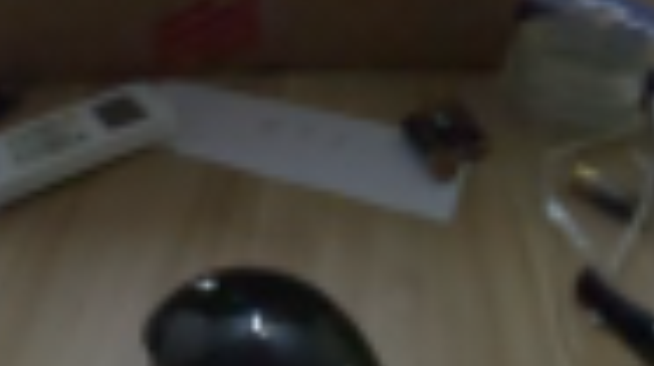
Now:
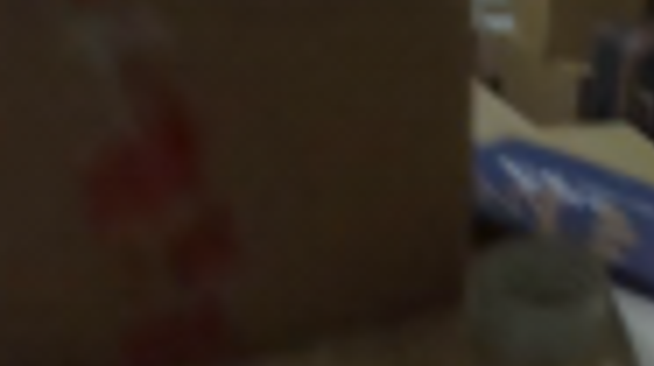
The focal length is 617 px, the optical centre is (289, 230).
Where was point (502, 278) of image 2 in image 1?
[541, 41]
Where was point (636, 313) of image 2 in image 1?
out of view
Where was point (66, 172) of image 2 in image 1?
out of view
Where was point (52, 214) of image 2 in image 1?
out of view
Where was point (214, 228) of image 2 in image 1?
out of view
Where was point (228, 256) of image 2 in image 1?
out of view
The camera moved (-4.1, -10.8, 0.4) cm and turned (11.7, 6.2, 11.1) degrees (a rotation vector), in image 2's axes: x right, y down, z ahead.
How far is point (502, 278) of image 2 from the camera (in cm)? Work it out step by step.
Match in image 1: (541, 41)
Lens distortion: too large to triangulate
Depth ≈ 41.5 cm
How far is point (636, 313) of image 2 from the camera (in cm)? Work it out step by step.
Match in image 1: out of view, so can't triangulate
Depth ≈ 39.9 cm
